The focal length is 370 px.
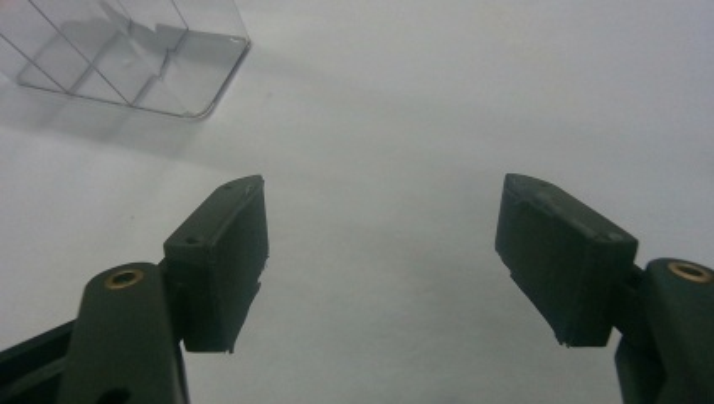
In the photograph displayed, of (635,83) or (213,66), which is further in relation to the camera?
(213,66)

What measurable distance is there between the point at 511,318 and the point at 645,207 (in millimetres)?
67

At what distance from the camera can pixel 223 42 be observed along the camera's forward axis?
0.651 ft

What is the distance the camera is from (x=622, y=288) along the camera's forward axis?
0.213 ft

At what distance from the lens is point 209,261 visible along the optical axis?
70 millimetres

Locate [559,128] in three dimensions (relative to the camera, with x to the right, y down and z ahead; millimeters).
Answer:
(86, -31, 153)

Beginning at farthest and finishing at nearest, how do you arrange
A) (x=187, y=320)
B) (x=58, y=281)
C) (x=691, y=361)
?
(x=58, y=281)
(x=187, y=320)
(x=691, y=361)

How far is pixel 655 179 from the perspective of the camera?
0.138 meters

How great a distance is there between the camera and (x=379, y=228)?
0.141m

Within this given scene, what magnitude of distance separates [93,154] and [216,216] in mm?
137

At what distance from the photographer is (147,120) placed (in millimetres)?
180

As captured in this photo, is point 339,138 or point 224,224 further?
point 339,138

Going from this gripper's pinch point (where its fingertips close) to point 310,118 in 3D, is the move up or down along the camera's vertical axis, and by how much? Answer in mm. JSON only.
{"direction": "up", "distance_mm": 45}

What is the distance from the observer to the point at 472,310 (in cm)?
12.4

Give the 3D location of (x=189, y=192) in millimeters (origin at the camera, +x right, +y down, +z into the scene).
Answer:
(-72, -4, 158)

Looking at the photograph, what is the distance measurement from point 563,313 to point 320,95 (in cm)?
14.0

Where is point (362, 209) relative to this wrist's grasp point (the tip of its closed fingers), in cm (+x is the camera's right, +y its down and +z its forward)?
(-0.6, -0.3, 3.3)

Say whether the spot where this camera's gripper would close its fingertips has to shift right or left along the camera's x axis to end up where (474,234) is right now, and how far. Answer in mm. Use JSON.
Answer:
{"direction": "right", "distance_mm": 35}

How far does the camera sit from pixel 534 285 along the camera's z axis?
82 millimetres

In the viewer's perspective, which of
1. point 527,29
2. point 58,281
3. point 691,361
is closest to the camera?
point 691,361

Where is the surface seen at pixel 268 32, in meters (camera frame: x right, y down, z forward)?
(-0.048, -0.093, 0.201)

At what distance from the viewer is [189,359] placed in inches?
4.94

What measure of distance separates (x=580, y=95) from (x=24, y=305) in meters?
0.245

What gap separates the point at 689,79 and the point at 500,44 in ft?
0.261

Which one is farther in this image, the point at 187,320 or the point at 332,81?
the point at 332,81

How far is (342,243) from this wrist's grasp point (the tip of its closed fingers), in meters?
0.032

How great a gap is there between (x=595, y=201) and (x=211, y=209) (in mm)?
134
